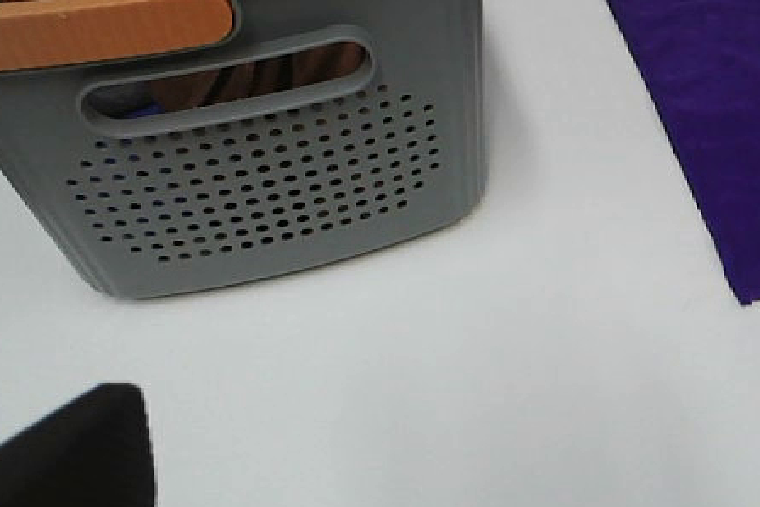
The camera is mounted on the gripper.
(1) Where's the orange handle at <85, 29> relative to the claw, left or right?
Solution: left
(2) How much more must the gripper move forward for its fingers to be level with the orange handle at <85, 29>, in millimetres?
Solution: about 211 mm
